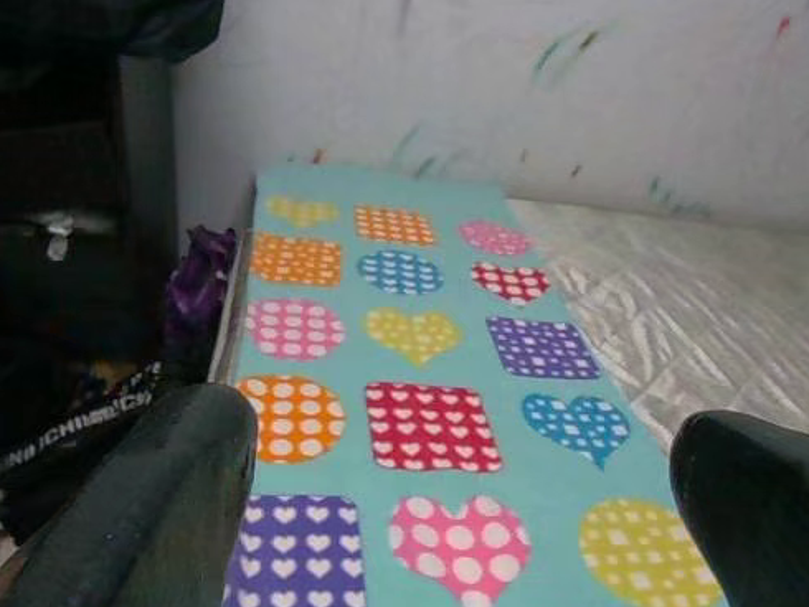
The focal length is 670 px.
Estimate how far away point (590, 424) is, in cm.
76.4
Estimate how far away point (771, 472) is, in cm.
7.8
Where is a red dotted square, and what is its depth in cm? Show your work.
Pixel: (428, 428)
Edge pixels: (371, 426), (491, 429)
Apparent span = √((491 − 371)² + (429 − 426)²) = 120 px
Physical span ≈ 13.0 cm
Distance = focal length × physical span / apparent span = 670 × 13.0 / 120 = 72.6 cm
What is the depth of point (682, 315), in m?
1.04
